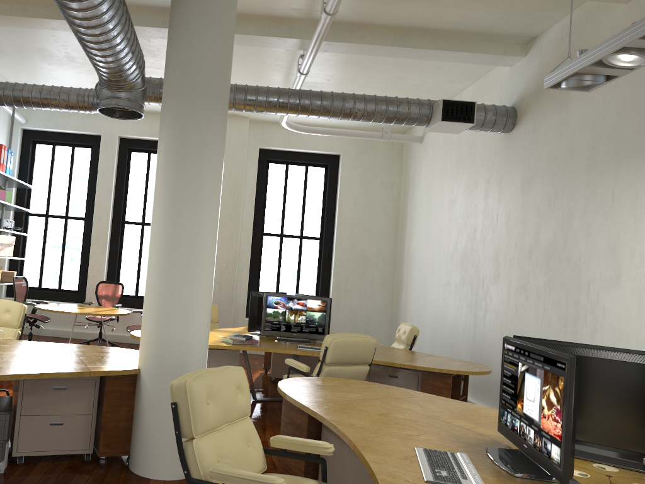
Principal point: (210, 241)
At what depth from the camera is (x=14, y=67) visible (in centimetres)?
883

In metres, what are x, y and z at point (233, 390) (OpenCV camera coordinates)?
(0.11, 0.75, 2.82)

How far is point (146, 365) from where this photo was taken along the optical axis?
4.06 m

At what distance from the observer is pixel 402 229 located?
10.4 m

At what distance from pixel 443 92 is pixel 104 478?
7238mm

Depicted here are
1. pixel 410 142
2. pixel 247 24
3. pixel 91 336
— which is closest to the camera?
pixel 247 24

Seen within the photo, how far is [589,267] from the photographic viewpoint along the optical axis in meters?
5.10

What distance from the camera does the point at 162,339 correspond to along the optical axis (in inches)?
158

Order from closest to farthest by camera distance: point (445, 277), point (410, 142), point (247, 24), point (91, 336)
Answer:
point (247, 24), point (445, 277), point (410, 142), point (91, 336)

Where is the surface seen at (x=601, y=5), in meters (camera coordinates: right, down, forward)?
(3.66, -2.22, 5.23)

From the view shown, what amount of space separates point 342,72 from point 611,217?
4062 millimetres

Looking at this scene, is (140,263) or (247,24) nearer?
(247,24)

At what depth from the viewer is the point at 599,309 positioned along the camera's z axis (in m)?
4.91

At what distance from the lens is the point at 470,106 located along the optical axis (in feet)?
21.1

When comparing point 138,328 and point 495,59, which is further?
point 138,328

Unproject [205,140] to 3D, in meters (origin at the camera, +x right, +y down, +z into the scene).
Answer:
(-0.04, -0.74, 4.10)

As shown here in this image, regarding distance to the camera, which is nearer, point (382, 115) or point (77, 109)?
point (382, 115)

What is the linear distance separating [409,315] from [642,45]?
7.17m

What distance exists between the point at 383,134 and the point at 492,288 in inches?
148

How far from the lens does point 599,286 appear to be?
4.94m

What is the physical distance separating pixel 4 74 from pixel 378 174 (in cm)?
695

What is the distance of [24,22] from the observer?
6737mm

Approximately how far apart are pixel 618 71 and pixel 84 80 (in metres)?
7.58
